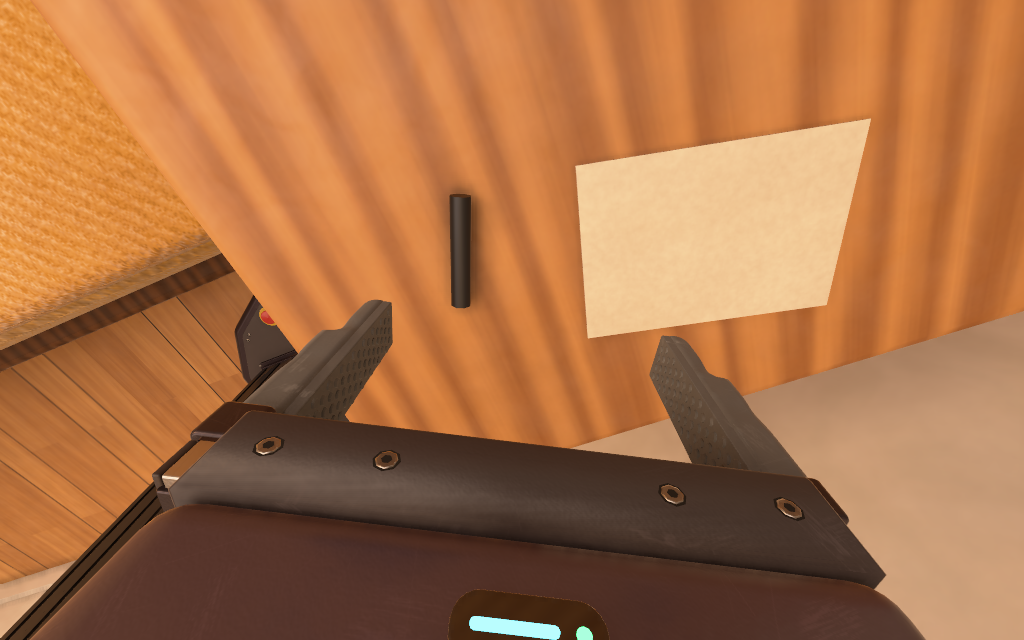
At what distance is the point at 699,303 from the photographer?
32.2cm

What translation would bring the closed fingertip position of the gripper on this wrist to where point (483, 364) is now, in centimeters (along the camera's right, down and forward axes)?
(-3.0, 3.2, 18.3)

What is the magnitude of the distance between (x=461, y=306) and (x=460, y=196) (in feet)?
0.271

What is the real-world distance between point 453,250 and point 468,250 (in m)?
0.011

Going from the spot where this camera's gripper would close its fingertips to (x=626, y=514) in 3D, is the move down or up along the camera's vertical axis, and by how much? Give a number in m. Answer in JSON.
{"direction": "down", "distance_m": 0.024}

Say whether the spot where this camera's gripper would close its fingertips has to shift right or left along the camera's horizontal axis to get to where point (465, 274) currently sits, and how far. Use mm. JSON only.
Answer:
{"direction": "left", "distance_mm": 40}

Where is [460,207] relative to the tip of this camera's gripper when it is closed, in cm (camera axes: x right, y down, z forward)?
(-4.1, -8.6, 10.7)

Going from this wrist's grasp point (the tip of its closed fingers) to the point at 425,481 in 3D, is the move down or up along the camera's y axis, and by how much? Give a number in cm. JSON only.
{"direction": "down", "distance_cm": 1.9}

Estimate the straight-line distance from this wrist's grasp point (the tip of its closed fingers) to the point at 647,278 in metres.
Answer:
0.185

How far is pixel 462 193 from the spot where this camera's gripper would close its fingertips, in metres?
0.159

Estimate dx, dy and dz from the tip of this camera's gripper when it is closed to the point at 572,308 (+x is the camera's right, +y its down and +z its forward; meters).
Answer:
(0.045, -0.018, 0.161)

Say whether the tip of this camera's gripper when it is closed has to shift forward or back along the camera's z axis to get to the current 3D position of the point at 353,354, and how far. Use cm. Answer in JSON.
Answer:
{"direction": "back", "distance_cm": 3.9}

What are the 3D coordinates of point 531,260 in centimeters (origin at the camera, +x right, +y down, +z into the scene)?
(1.5, -4.7, 30.5)

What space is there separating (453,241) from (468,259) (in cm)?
1.7

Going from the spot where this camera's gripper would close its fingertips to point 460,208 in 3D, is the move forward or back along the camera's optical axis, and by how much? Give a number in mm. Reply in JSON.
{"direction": "forward", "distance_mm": 107}

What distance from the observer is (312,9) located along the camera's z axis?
0.232m

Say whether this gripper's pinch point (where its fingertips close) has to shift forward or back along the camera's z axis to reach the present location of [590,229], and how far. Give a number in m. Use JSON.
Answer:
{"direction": "forward", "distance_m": 0.129}

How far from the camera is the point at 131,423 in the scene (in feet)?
4.424

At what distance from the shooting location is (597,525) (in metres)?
0.061

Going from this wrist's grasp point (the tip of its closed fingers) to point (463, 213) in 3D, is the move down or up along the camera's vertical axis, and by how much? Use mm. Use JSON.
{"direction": "up", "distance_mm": 83}
